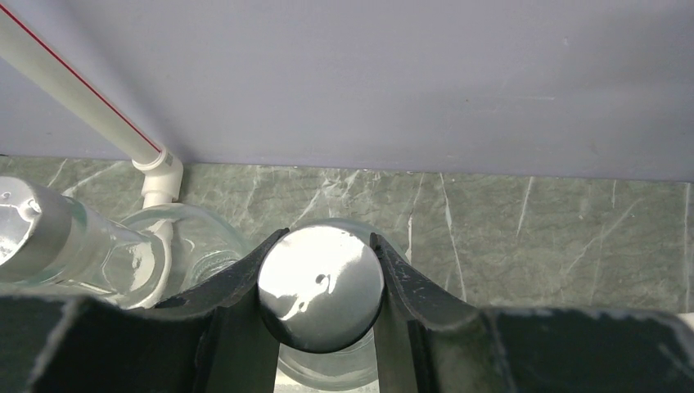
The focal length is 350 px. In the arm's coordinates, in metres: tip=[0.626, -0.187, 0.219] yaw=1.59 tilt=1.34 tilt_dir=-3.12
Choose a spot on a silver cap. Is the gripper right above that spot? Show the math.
Silver cap: at (322, 274)
Spot straight below the gripper: (344, 310)
Error right in the image ≈ 0.001 m
Error up in the image ≈ -0.027 m (measured parallel to the ground, though from here the point appears above the landing spot)
Image right, in the arm's axes = (cos(yaw), sin(yaw)) = (cos(1.59), sin(1.59)) = (-0.019, 1.000)
Image up, in the arm's axes = (-sin(yaw), cos(yaw)) = (-1.000, -0.019)
Move = error right · image right + error up · image up = 0.001 · (-0.019, 1.000) + (-0.027) · (-1.000, -0.019) = (0.027, 0.002) m
Target = tip + move = (0.626, -0.187) + (0.027, 0.002) = (0.653, -0.185) m
Length of the move = √(0.027² + 0.002²) = 0.027 m
Lined up (within 0.02 m)? 0.027 ≥ 0.02, so no
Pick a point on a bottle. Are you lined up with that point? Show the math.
Bottle: at (133, 261)
Spot straight below the gripper: (344, 310)
Error right in the image ≈ -0.092 m
Error up in the image ≈ -0.005 m (measured parallel to the ground, though from here the point appears above the landing spot)
Image right, in the arm's axes = (cos(yaw), sin(yaw)) = (cos(1.59), sin(1.59)) = (-0.019, 1.000)
Image up, in the arm's axes = (-sin(yaw), cos(yaw)) = (-1.000, -0.019)
Move = error right · image right + error up · image up = -0.092 · (-0.019, 1.000) + (-0.005) · (-1.000, -0.019) = (0.007, -0.092) m
Target = tip + move = (0.626, -0.187) + (0.007, -0.092) = (0.633, -0.279) m
Length of the move = √(0.007² + (-0.092)²) = 0.092 m
Lined up (within 0.02 m)? 0.092 ≥ 0.02, so no
